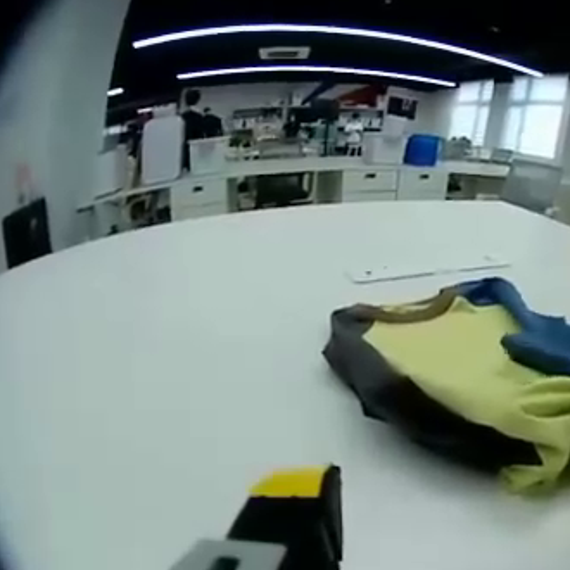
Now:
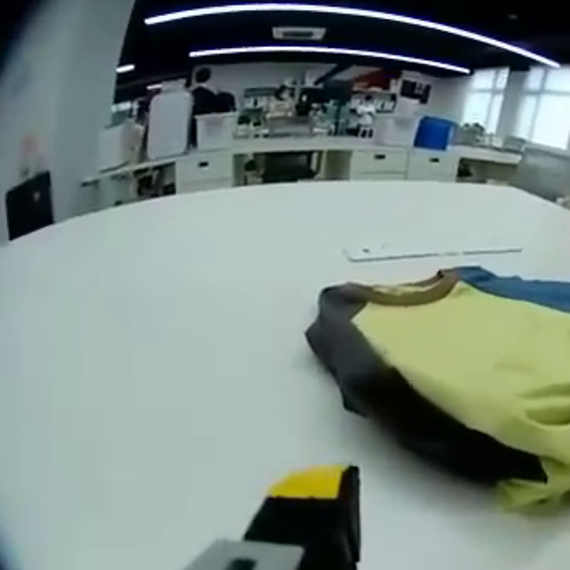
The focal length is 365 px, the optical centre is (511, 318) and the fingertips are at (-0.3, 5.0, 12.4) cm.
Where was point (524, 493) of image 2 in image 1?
[523, 476]
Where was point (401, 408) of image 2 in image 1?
[415, 411]
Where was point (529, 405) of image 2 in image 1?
[524, 401]
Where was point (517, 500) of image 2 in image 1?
[517, 483]
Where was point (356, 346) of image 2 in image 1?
[370, 360]
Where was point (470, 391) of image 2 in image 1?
[474, 392]
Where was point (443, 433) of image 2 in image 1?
[453, 430]
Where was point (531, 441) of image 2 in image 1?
[527, 431]
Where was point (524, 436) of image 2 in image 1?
[521, 427]
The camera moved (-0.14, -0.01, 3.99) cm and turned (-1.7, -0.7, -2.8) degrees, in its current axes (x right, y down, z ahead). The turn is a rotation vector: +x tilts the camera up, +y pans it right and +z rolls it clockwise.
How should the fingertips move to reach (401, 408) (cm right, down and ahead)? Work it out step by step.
Match in image 1: (415, 411)
Lens distortion: too large to triangulate
Depth ~ 20.2 cm
Right of the camera ~ -6.4 cm
Down from the camera ~ 5.3 cm
From the fingertips = (right, down, depth) - fingertips = (-6.4, 5.3, 20.2) - (-0.3, 5.0, 12.4) = (-6.1, 0.3, 7.8) cm
Between the fingers? no
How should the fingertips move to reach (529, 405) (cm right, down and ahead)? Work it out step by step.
Match in image 1: (524, 401)
Lens distortion: small
Without the rotation = (524, 401) rotated by (1.7, 0.7, 2.8) degrees = (525, 390)
Shift in y = 390 - 405 = -15 px
Pixels from centre = 390 - 318 = 72 px
Depth = (focal length * move down - pixels from centre * move ahead) / shift = (365 * (-0.01) - 72 * 3.99) / (-15) = (-3.65 - 287.28) / (-15) = -290.93 / (-15) = 19.4 cm
Right of the camera = (x - centre x) * depth / focal length = (529 - 511) * 19.4 / 365 = 1.0 cm
Down from the camera = (y - centre y) * depth / focal length = (405 - 318) * 19.4 / 365 = 4.6 cm
From the fingertips = (right, down, depth) - fingertips = (1.0, 4.6, 19.4) - (-0.3, 5.0, 12.4) = (1.3, -0.4, 7.0) cm
Between the fingers? no
